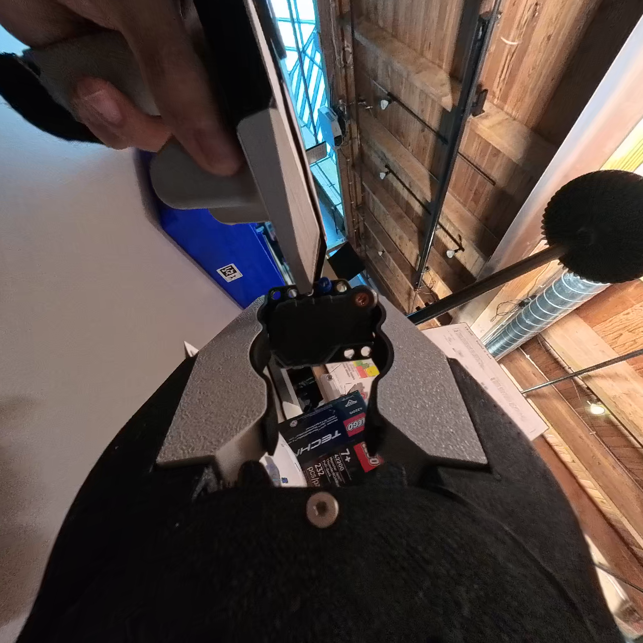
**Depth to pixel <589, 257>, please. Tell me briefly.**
I'd say 3.3 feet.

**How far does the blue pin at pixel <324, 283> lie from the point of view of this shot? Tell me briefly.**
The depth is 0.4 feet.

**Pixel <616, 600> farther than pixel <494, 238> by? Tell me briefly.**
2.0 feet farther.

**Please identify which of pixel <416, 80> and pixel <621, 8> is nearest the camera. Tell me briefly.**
It looks like pixel <621, 8> is nearer.

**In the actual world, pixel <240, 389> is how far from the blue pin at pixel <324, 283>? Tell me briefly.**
approx 0.2 feet

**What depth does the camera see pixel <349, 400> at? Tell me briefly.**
1.2 feet from the camera.

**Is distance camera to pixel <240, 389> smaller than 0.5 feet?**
Yes.

